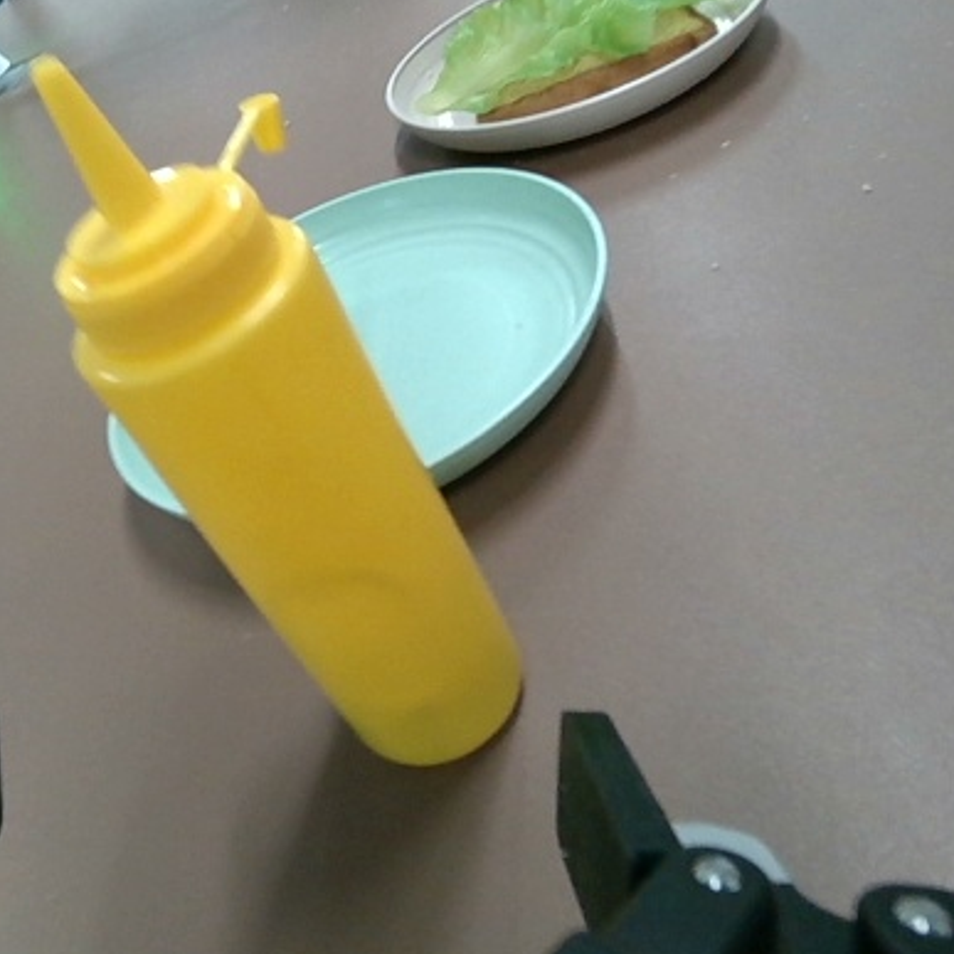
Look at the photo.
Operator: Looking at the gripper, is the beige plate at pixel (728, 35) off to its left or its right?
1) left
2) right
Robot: 2
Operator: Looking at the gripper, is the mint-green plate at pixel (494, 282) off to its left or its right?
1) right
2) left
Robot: 1
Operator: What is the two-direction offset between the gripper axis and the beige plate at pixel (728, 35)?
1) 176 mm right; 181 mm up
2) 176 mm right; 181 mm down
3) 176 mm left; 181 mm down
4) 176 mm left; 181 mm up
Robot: 1
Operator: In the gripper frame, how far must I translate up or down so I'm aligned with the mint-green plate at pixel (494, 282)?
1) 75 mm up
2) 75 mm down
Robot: 1
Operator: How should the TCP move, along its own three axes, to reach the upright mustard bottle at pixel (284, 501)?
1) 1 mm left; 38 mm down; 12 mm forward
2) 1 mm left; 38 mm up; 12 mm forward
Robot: 2
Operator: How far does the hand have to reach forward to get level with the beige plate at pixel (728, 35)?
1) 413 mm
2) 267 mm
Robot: 2
